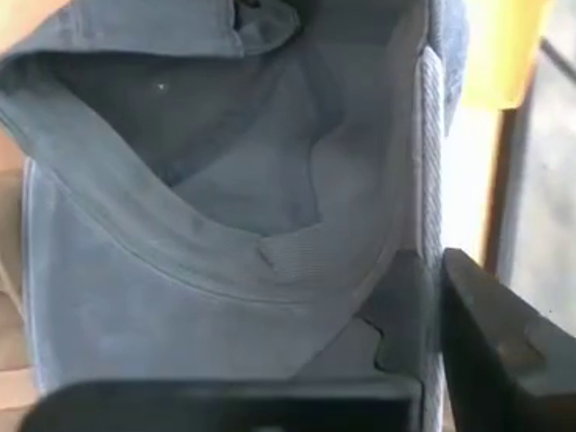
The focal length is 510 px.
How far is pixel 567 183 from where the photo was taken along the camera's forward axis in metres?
2.203

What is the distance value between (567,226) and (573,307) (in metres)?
0.382

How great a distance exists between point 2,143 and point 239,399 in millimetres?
230

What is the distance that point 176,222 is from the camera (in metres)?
0.198

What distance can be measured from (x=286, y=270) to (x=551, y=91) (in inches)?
93.56

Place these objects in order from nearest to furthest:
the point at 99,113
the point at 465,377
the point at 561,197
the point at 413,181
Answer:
1. the point at 465,377
2. the point at 413,181
3. the point at 99,113
4. the point at 561,197

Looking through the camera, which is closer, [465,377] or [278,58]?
[465,377]

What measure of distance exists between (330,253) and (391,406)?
135 mm

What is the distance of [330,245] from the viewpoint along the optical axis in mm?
171

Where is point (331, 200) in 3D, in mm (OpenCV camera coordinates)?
(15, -5, 176)

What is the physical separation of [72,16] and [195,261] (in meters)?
0.096

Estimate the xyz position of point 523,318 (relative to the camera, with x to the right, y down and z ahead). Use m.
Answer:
(0.033, 0.015, 0.069)

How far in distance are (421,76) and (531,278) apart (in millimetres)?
2174

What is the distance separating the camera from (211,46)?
197 mm

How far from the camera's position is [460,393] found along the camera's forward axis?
7.6 centimetres

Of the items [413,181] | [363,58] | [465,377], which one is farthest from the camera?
[363,58]

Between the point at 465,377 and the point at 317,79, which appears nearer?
the point at 465,377

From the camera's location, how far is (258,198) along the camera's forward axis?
0.634 feet

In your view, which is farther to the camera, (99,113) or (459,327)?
(99,113)

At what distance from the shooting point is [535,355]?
0.194 feet

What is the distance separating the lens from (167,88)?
0.207 metres

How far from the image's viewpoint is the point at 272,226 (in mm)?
190

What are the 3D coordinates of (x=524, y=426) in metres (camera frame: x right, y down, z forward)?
(0.025, 0.023, 0.052)
